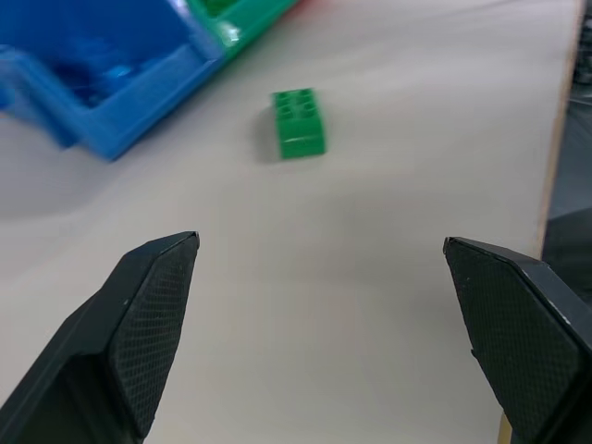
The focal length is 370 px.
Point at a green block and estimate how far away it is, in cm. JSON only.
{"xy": [299, 124], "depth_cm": 23.5}
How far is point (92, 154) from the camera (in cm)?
28.6
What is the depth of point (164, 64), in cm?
26.1
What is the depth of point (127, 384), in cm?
6.2
